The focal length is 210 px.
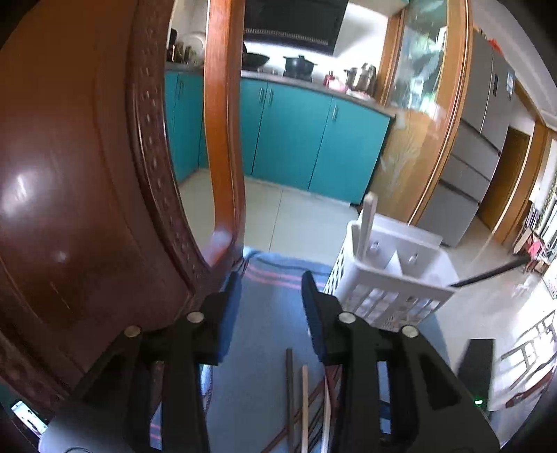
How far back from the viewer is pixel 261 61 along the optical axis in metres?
1.227

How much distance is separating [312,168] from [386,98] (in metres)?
0.873

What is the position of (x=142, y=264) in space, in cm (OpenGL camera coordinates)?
(-8.6, -2.7, -12.6)

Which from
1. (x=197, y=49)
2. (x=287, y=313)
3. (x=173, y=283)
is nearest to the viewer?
(x=173, y=283)

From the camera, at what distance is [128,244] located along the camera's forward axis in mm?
112

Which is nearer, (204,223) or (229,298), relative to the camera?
(229,298)

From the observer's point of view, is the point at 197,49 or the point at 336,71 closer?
the point at 197,49

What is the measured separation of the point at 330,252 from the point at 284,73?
1.295 metres

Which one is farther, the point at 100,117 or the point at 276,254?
the point at 276,254

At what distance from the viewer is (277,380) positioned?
0.692 ft

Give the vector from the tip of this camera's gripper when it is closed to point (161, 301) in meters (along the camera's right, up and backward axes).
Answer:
(-0.085, -0.026, -0.015)

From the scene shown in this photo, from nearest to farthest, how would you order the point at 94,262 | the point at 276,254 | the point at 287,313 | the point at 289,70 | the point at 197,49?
the point at 94,262, the point at 287,313, the point at 276,254, the point at 197,49, the point at 289,70

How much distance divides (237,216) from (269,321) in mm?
152

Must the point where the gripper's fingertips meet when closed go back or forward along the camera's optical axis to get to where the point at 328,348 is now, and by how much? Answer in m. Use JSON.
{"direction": "back", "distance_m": 0.067}

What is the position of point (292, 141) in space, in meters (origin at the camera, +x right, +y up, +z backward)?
(0.152, 0.553, -1.347)

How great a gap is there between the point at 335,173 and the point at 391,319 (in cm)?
135.4

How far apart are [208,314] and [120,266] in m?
0.071

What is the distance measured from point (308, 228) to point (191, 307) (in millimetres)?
1105

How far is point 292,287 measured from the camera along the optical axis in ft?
1.095

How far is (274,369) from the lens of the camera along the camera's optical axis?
8.79 inches

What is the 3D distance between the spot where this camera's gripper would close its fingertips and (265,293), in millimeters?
195

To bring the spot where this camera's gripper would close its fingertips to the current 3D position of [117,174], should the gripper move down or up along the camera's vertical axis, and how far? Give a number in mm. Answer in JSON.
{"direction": "up", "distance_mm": 63}

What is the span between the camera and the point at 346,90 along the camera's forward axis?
122.7 centimetres

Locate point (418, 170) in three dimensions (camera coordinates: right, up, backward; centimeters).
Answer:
(72.5, 26.6, -83.6)

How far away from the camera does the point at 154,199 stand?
0.127 metres

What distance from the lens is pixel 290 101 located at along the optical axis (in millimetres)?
1191

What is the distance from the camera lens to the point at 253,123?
1307 mm
